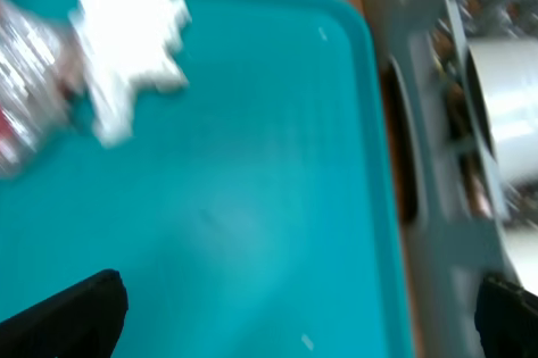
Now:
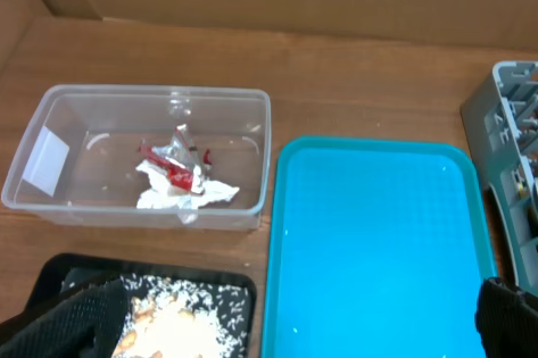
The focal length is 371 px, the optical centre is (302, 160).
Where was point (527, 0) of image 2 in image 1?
out of view
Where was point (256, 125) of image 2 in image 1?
out of view
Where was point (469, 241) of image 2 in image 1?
[356, 151]
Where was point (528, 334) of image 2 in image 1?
on the gripper
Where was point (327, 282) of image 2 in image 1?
[98, 239]
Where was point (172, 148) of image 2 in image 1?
out of view
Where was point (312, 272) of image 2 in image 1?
[68, 222]
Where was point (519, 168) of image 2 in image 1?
[441, 28]
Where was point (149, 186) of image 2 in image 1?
out of view
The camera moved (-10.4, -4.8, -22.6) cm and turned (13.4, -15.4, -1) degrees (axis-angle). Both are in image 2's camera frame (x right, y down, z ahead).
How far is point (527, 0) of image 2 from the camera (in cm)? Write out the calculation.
Same point in image 1: out of view, so can't triangulate
Depth ≈ 62.0 cm
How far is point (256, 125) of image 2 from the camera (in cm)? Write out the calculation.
Same point in image 1: out of view, so can't triangulate
Depth ≈ 57.4 cm
